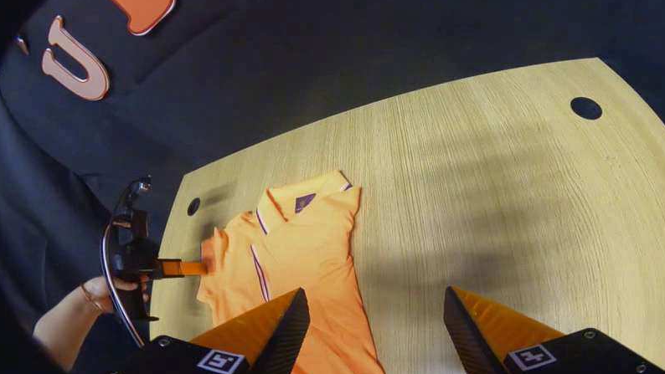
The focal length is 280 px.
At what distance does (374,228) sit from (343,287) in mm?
97

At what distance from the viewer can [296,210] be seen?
0.442 m

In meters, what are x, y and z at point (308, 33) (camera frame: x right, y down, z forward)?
(-0.043, -0.257, 0.337)

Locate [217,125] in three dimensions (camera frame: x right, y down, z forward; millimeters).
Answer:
(-265, -156, 557)

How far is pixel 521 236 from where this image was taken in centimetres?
24.1

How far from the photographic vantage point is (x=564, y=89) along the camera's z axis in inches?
11.50

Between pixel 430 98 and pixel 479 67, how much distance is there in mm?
115

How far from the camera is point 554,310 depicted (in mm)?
174

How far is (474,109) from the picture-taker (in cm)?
37.0

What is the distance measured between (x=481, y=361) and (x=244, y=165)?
2.023 ft

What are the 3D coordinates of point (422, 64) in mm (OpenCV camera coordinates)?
(146, -236, 393)

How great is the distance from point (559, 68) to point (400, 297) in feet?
1.701

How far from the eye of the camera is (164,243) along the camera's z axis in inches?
24.97

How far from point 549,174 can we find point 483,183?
3.63 inches

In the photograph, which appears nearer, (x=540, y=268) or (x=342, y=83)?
(x=540, y=268)

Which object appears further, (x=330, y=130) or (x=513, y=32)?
(x=330, y=130)

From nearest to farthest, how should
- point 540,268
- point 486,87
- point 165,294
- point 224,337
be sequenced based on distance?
point 224,337 → point 540,268 → point 486,87 → point 165,294

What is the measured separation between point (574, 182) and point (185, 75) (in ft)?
2.098

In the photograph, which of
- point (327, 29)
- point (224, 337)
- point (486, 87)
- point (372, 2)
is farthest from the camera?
point (486, 87)

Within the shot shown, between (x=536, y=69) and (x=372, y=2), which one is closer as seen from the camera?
(x=372, y=2)

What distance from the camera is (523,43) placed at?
30.2 centimetres

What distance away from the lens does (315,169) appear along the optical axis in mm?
476

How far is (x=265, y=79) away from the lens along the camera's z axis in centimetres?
43.2
